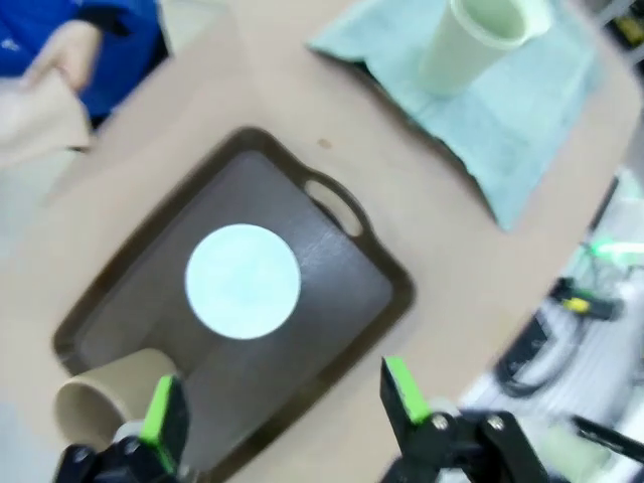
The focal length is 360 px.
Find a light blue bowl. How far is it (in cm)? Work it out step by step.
Pixel: (243, 281)
Opposite edges: (243, 223), (243, 339)
Apparent size = 339 - 223 = 116 px
Actual size ≈ 11.7 cm
Depth = focal length × actual size / apparent size = 360 × 11.7 / 116 = 36.3 cm
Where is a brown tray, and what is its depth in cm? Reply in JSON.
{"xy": [357, 303], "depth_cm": 42.0}
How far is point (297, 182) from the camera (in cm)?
41.5
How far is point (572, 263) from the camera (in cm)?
59.4
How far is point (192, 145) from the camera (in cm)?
41.8
